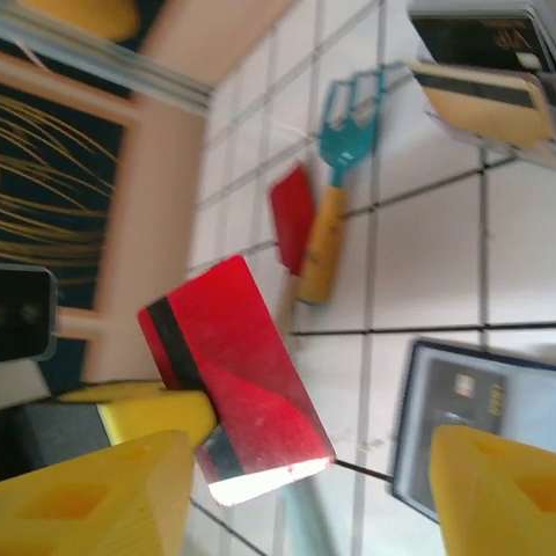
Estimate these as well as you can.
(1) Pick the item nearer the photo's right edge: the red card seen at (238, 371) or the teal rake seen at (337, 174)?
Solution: the teal rake
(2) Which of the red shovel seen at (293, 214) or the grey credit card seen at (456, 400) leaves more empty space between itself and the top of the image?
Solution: the grey credit card
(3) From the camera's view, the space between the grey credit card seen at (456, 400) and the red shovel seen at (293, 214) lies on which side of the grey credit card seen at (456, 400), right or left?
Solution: left
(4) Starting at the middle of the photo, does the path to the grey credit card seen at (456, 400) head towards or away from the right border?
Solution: towards
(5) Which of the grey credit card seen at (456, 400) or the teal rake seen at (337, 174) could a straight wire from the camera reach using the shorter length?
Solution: the grey credit card
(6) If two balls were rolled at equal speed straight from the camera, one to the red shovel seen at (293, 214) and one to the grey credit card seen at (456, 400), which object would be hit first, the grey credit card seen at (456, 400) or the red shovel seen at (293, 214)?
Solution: the grey credit card
